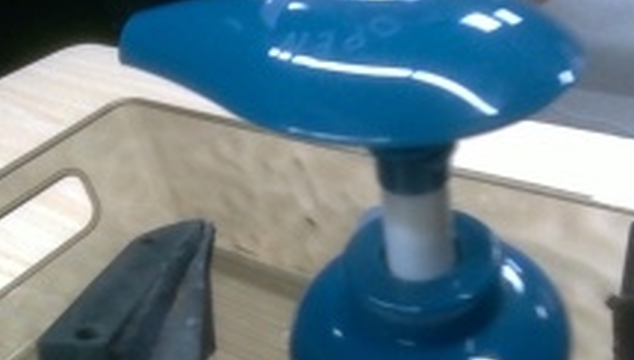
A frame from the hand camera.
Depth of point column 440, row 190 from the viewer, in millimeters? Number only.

69

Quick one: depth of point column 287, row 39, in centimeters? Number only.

6.2

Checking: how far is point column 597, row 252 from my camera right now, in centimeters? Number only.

19.6

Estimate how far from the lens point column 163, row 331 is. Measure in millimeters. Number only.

78

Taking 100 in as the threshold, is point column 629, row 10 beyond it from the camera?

no

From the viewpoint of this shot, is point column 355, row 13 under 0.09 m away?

yes

